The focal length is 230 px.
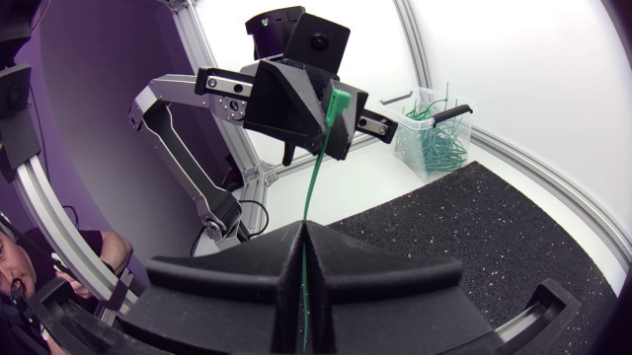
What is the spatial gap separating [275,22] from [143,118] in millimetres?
312

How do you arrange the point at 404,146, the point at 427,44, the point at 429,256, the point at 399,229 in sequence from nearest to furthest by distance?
the point at 429,256 → the point at 399,229 → the point at 404,146 → the point at 427,44

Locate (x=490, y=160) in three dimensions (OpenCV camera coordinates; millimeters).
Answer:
(499, -17, 460)

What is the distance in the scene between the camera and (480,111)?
0.520 metres

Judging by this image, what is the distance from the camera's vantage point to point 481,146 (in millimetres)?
517

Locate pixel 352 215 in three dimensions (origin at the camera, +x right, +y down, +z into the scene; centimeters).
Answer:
(10.2, 11.1, 48.9)

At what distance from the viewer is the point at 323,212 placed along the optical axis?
1.828 feet

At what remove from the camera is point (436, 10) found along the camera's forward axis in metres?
0.487

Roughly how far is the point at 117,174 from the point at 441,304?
1556mm

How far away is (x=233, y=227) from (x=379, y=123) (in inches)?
15.23

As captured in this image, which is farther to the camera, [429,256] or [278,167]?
[278,167]

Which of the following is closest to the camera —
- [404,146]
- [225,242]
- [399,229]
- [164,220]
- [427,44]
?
[399,229]

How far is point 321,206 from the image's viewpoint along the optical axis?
584 mm

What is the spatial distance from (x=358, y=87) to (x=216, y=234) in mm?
654

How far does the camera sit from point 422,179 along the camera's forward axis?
0.511 m

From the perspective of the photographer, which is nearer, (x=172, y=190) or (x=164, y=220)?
(x=164, y=220)

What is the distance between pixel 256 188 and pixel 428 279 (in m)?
0.716

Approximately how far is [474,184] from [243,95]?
50.5 centimetres

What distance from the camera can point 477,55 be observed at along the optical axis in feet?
1.416

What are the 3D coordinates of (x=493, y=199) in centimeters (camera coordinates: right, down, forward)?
(38.8, 7.0, 34.4)

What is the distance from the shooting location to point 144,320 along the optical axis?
0.084ft

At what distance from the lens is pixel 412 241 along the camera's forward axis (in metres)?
0.365

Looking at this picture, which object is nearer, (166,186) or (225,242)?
(225,242)
